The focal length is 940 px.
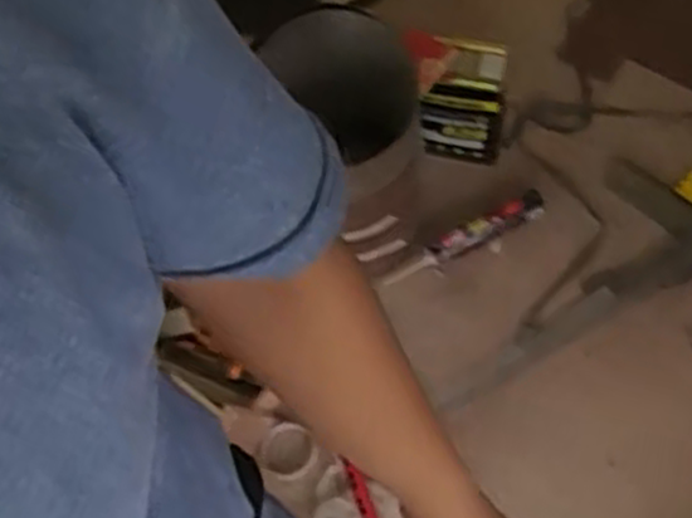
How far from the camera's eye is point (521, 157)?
163.0cm

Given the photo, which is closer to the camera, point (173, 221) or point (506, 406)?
point (173, 221)

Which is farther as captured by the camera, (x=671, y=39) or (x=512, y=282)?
(x=671, y=39)

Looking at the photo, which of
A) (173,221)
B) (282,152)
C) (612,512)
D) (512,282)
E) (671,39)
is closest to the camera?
(173,221)

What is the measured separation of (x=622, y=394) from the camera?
146.7cm

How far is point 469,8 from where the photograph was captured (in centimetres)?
180.1

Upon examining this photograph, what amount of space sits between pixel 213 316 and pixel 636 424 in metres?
1.124

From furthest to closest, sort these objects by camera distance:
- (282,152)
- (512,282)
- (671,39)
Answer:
(671,39)
(512,282)
(282,152)

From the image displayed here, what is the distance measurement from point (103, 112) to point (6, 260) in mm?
46

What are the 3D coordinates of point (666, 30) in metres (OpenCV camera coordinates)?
(0.608, -0.433, 1.725)

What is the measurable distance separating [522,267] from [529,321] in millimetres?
96

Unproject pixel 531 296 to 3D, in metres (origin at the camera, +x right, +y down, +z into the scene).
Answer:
(0.309, 0.062, 1.559)

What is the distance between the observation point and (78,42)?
9.18 inches

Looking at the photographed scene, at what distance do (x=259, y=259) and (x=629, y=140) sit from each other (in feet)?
4.572

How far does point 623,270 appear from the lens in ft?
5.109

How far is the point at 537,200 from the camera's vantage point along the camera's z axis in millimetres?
1587

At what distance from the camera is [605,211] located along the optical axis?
1.596 metres

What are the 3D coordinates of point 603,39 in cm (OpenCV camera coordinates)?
(48.5, -41.4, 172.2)

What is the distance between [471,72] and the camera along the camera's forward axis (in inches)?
56.49

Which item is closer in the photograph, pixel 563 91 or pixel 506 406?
pixel 506 406

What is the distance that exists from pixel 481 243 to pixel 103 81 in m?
1.355

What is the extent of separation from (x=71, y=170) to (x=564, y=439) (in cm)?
131.3

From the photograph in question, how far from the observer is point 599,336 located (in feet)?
4.888
